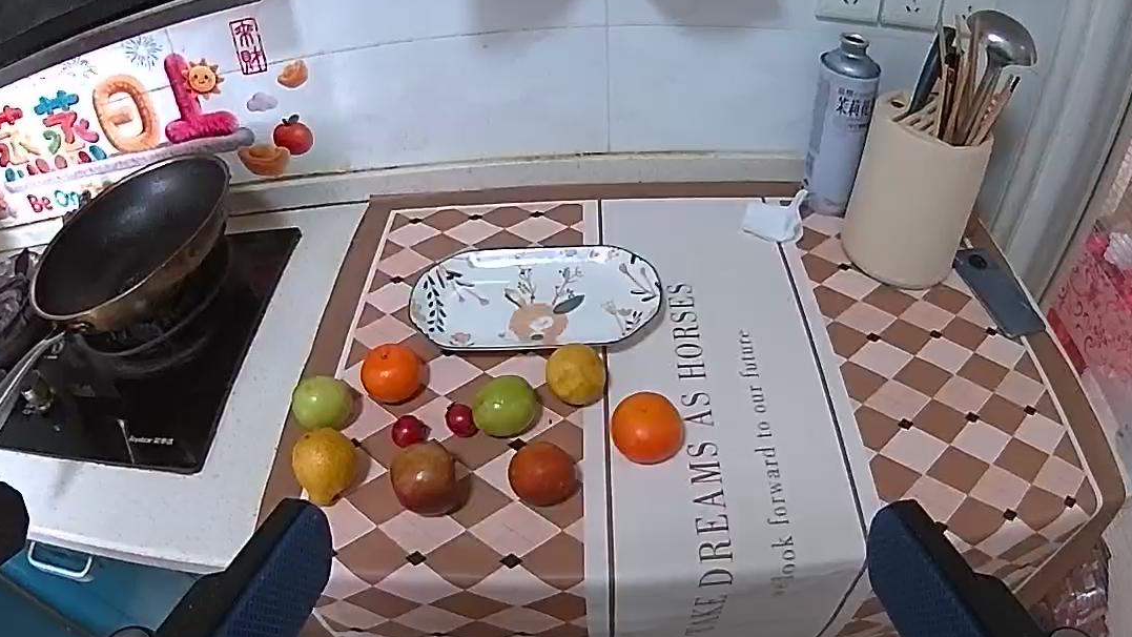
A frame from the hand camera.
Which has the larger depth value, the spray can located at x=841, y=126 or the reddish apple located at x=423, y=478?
spray can
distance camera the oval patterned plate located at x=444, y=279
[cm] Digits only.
74.1
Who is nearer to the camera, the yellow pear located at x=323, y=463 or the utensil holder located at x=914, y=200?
yellow pear
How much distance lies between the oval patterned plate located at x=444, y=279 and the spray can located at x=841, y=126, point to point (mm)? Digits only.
521
